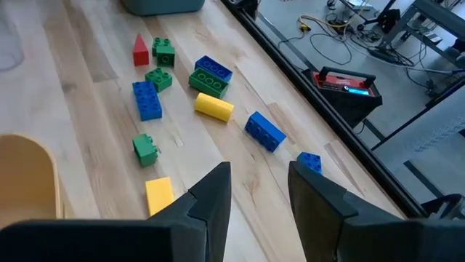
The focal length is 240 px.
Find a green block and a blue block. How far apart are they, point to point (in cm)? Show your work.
Green block: pixel (204, 81), depth ≈ 42.0 cm
Blue block: pixel (260, 128), depth ≈ 37.5 cm
Difference in the image plane ≈ 12.7 cm
Depth difference = 42.0 − 37.5 = 4.5 cm
Straight-line distance = √(difference in the image plane² + depth difference²) = √(12.7² + 4.5²) = 13.5 cm
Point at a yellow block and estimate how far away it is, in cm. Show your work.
Pixel: (211, 105)
Edge pixels: (196, 100), (231, 113)
Size in the image = √((231 − 196)² + (113 − 100)²) = 37 px
Physical size ≈ 6.0 cm
Depth = focal length × physical size / size in the image = 240 × 6.0 / 37 = 38.9 cm
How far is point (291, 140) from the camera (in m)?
0.413
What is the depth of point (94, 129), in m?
0.335
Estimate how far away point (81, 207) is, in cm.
27.5
